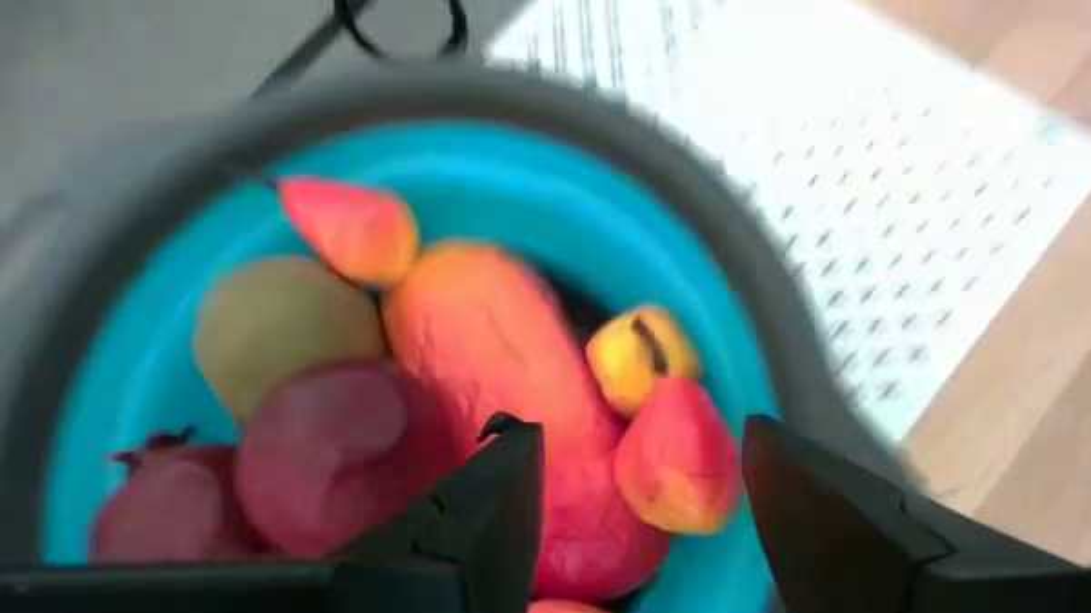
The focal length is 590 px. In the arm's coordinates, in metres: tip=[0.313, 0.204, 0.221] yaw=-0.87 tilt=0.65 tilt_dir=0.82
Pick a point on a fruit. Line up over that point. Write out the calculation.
Fruit: pixel (288, 321)
Where the gripper would land: (641, 449)
Gap right in the picture: about -0.090 m
Gap up in the picture: about 0.034 m
Picture right, in the arm's axes = (cos(yaw), sin(yaw)) = (cos(-0.87), sin(-0.87)) = (0.645, -0.764)
Picture up, in the arm's axes = (-sin(yaw), cos(yaw)) = (0.764, 0.645)
Move = gap right * picture right + gap up * picture up = -0.090 * (0.645, -0.764) + 0.034 * (0.764, 0.645) = (-0.032, 0.091) m
Target = tip + move = (0.313, 0.204) + (-0.032, 0.091) = (0.281, 0.295) m
Distance to move = sqrt((-0.032)^2 + 0.091^2) = 0.096 m
Lined up already (within 0.02 m)? 0.096 >= 0.02, so no
